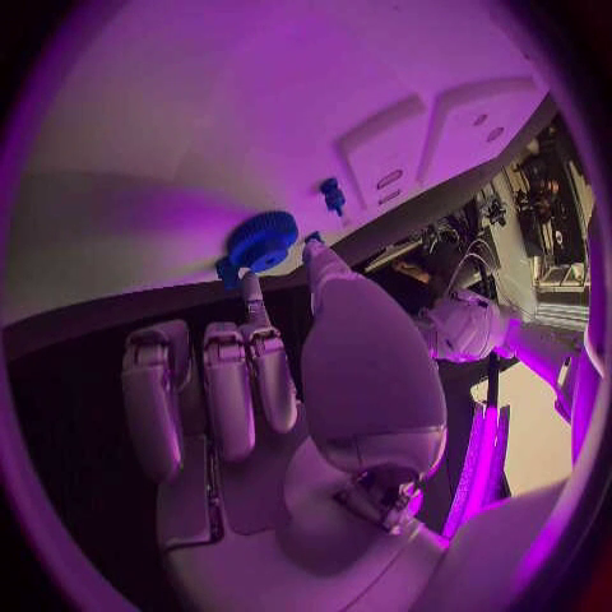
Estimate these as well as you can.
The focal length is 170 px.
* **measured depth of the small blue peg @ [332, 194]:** 4.2in
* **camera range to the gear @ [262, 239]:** 4.6in
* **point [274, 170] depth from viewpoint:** 3.1in
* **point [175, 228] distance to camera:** 3.1in
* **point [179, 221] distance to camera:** 2.9in
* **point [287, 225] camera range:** 4.8in
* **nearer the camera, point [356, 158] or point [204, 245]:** point [356, 158]
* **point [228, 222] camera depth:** 4.0in
